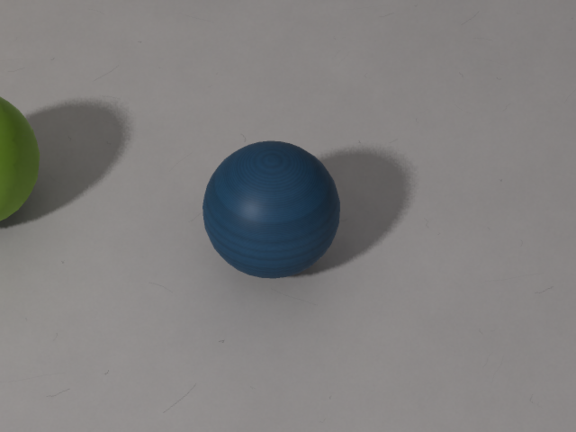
Tell me how far into the scene the ball @ (271,210) sits, measured from the camera. No need to be exact. Tell me briefly. Maybe 15 in.
What distance is the point at (281,199) from the camera at? No need to be exact. Tell me briefly. Roughly 15 in.
What is the depth value of the point at (321,198)? No need to be exact. Tell me briefly. Maybe 15 in.
Camera-to-point at (276,240) range? No need to be exact. Tell me briefly. Approximately 15 in.
Tell me the distance between the camera and the point at (571,12). No need to be exact. Tell me briefly. It's roughly 22 in from the lens.
